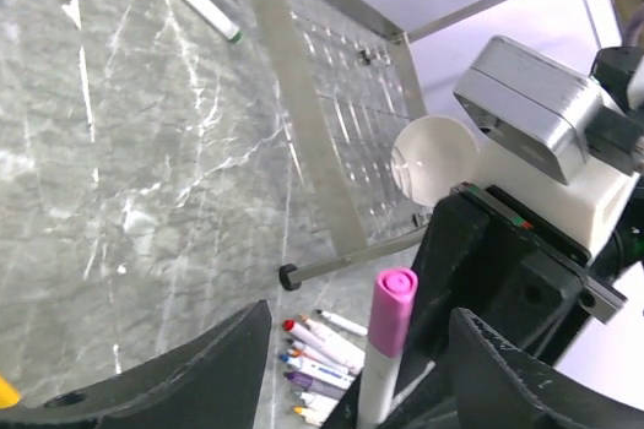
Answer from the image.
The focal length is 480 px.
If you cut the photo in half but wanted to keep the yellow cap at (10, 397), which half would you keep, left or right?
Left.

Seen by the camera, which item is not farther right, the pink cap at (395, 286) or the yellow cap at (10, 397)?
The yellow cap.

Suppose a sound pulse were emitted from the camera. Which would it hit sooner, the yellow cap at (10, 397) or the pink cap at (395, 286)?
The pink cap.

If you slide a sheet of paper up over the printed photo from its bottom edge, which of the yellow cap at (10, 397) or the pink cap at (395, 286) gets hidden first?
The yellow cap.

